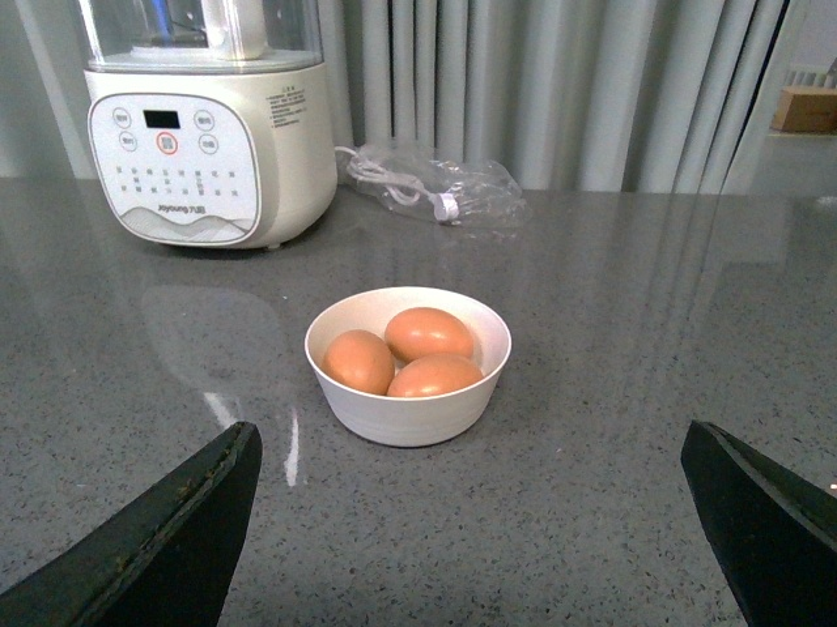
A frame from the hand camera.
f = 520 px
Find the true width of the bowl.
=> approx. 0.108 meters
How far away from the viewer does the egg near [358, 362] sit?
=> approx. 0.291 meters
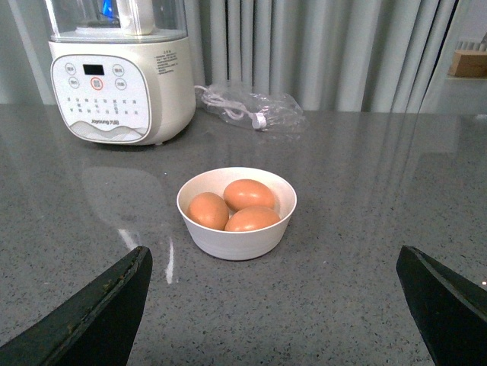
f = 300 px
How far away from the viewer does the bowl sit?
=> approx. 0.269 meters
